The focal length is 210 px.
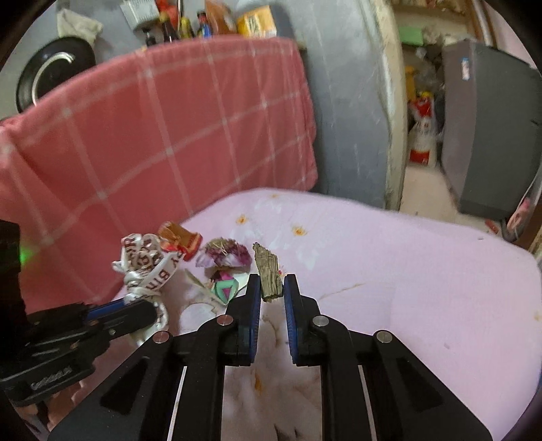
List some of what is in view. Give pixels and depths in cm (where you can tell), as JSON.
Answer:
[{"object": "red checked blanket", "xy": [169, 136], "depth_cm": 22.4}, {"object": "purple dried flower", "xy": [227, 253], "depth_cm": 16.8}, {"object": "ribbon", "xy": [146, 265], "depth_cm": 12.8}, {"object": "brown dried scrap", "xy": [268, 268]}, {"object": "grey cabinet", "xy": [491, 136]}, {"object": "pink sheet", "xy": [407, 271], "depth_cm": 13.7}]

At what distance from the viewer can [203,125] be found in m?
0.257

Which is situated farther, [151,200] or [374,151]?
[374,151]

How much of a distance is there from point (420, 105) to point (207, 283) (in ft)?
4.897

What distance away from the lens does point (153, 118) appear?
19.5 centimetres

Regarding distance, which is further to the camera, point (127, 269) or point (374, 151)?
point (374, 151)

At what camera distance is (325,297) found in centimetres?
14.5

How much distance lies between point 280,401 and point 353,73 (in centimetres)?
61.8

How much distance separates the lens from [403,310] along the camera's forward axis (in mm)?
115

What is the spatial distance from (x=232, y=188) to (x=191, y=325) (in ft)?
0.827

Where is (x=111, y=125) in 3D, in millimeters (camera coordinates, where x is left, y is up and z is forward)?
(169, 107, 155)

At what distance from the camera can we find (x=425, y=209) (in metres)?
0.834

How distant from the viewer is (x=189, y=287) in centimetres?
17.2

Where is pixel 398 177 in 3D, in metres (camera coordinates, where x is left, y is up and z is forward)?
(-0.394, 0.148, 0.537)

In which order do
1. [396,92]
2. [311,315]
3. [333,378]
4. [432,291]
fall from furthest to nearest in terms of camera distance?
[396,92]
[432,291]
[311,315]
[333,378]

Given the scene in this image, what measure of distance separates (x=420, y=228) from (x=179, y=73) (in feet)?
1.076

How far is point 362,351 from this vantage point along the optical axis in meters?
0.063

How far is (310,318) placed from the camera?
8.2cm
